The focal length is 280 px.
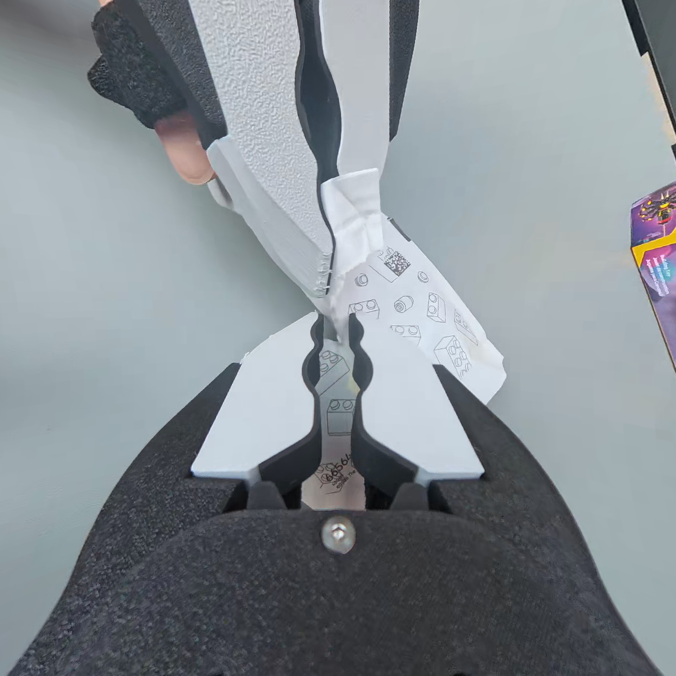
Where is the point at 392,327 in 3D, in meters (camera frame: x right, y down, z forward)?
(0.028, -0.005, 0.144)

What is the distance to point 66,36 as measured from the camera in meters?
0.143

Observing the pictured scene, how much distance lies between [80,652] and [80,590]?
1.1cm

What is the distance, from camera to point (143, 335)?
137 mm

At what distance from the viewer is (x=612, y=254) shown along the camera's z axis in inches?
8.83

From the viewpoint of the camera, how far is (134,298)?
138 millimetres

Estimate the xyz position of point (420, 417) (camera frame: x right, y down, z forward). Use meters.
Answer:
(0.022, 0.021, 0.076)

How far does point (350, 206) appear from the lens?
0.309ft

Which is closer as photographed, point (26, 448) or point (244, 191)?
point (244, 191)

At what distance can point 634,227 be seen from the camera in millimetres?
229

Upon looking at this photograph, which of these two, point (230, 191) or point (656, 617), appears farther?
point (656, 617)

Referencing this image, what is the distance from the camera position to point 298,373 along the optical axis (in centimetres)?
9.0

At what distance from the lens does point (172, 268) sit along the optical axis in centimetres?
14.4

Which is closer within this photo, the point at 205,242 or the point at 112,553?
the point at 112,553

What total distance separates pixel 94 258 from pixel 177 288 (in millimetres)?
38

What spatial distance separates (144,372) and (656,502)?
0.347 m

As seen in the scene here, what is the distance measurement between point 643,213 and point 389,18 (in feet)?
0.874
